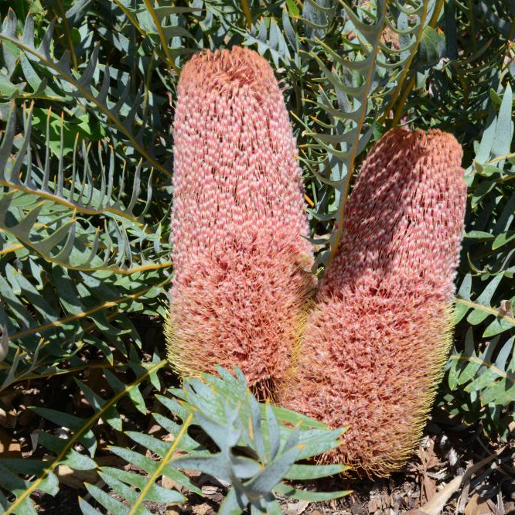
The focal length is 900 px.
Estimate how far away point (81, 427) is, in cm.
40.2
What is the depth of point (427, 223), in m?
0.37
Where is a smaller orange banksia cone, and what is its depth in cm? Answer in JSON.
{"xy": [387, 305], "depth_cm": 37.1}
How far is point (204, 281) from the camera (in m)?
0.37
